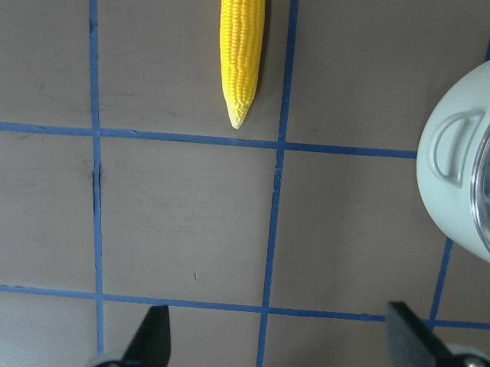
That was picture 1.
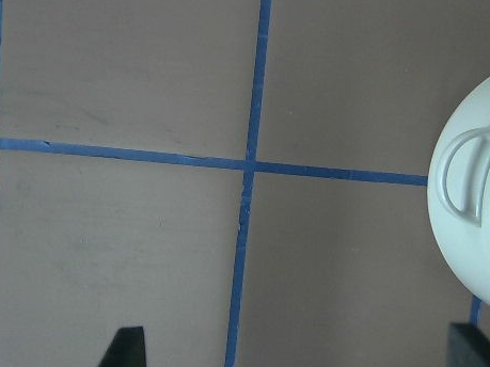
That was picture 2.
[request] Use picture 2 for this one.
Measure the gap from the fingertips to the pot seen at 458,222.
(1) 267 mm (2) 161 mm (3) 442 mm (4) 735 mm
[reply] 1
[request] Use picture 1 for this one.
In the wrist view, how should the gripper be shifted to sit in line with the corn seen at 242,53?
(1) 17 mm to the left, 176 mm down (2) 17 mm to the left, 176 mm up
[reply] 2
